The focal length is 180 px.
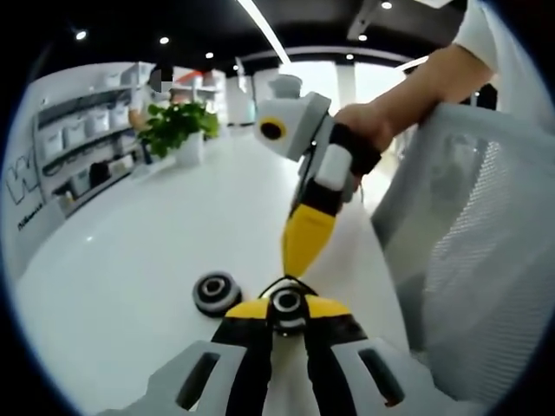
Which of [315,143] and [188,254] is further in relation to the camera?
[188,254]

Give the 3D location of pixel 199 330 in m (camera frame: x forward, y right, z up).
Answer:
(0.119, -0.070, -0.098)

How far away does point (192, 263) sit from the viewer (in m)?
0.193

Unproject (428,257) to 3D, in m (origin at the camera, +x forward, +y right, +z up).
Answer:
(0.142, 0.149, -0.046)

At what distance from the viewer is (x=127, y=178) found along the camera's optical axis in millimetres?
802

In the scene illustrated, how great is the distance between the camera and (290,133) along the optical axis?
0.557ft

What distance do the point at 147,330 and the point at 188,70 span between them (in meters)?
4.557

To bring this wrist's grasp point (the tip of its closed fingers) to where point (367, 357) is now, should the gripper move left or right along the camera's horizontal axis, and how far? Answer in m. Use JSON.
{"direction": "right", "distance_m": 0.028}

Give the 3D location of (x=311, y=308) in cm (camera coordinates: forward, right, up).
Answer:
(9.6, 1.6, -5.5)

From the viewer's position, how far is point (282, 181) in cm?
39.0

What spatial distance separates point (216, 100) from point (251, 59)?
1.628 metres

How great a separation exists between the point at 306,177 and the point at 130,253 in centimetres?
28.0

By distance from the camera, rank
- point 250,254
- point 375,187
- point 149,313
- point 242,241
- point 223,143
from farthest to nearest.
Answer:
1. point 375,187
2. point 223,143
3. point 242,241
4. point 250,254
5. point 149,313

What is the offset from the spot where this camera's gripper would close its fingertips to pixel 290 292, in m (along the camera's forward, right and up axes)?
(0.013, 0.001, -0.001)

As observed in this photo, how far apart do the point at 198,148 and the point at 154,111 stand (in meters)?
0.274

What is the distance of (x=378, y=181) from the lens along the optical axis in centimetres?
226.2

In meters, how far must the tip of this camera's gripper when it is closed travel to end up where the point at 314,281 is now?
0.052

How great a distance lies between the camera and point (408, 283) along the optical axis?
156 millimetres

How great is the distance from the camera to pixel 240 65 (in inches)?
58.07

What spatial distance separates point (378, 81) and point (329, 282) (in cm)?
548.2

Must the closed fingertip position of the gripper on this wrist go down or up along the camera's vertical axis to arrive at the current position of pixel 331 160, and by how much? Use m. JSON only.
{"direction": "up", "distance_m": 0.096}

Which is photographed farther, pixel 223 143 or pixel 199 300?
pixel 223 143

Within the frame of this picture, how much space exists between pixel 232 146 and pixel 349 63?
481.7cm

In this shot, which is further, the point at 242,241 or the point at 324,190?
the point at 242,241

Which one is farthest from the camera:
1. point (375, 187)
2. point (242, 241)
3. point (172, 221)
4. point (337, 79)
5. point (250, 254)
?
point (337, 79)

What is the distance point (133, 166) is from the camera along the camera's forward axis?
1784mm

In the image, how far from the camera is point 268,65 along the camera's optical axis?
390.7 centimetres
